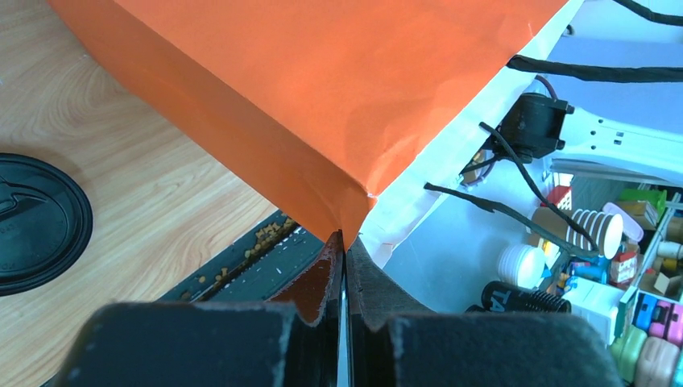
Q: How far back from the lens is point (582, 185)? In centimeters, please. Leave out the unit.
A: 102.8
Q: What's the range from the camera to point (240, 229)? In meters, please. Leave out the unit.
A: 0.361
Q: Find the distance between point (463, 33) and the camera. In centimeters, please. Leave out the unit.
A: 12.3
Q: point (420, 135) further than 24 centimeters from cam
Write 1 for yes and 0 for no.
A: 0
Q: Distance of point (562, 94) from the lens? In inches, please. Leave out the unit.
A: 28.2
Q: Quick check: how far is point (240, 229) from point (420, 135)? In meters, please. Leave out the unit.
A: 0.294
